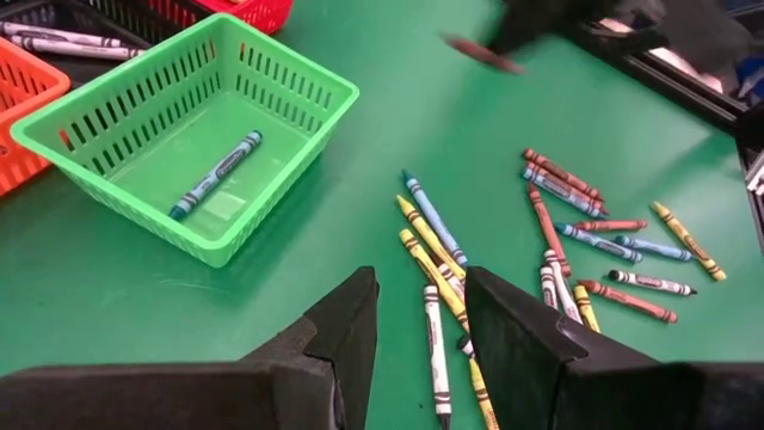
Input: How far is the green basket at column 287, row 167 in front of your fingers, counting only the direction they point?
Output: Estimated 0.111 m.
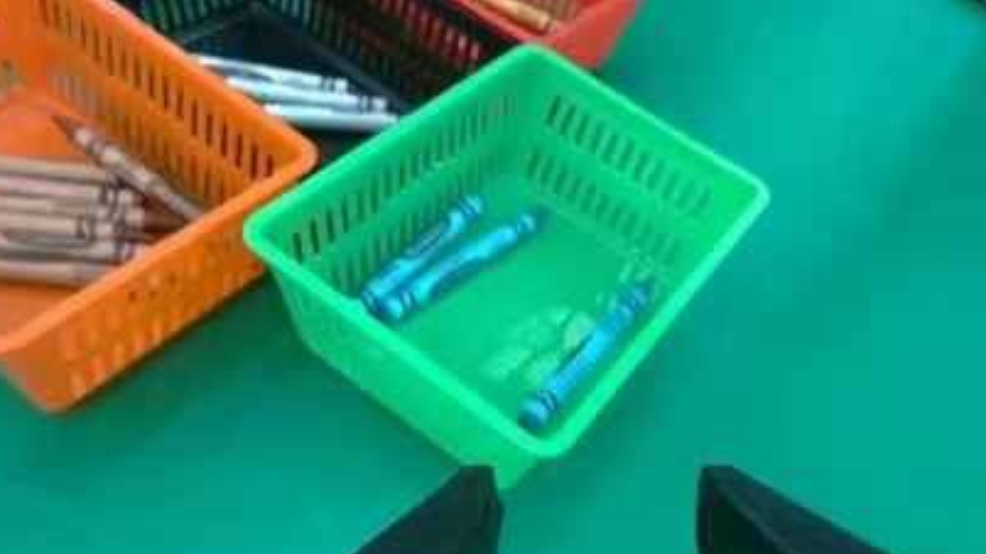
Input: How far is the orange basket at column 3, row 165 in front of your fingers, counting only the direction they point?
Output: Estimated 0.183 m.
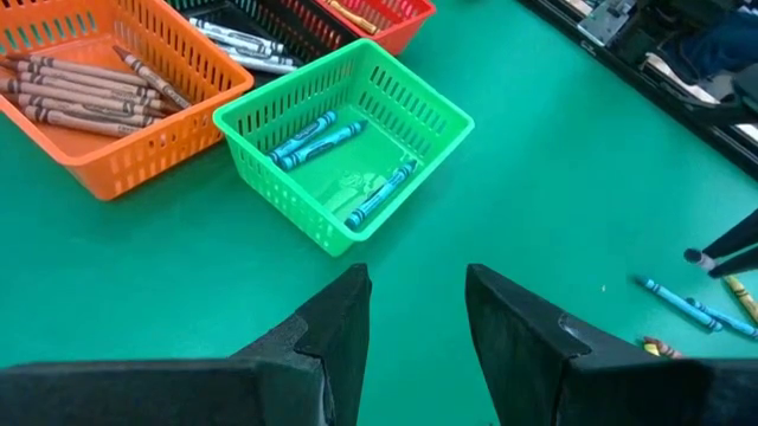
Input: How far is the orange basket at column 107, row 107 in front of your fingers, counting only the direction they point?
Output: Estimated 0.156 m.
